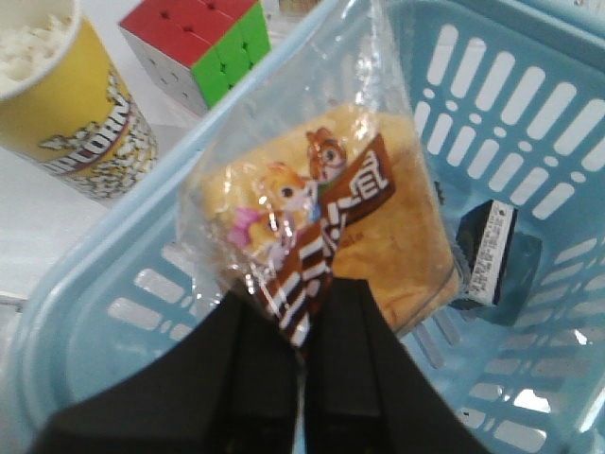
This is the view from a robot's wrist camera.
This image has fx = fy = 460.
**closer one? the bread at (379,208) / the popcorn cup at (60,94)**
Looks like the bread.

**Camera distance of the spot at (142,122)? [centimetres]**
Roughly 41 centimetres from the viewpoint.

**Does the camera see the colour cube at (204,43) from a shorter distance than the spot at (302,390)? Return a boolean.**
false

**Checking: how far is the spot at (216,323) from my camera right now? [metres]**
0.09 metres or so.

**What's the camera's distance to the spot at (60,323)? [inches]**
8 inches from the camera.

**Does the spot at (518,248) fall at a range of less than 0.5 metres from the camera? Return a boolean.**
true

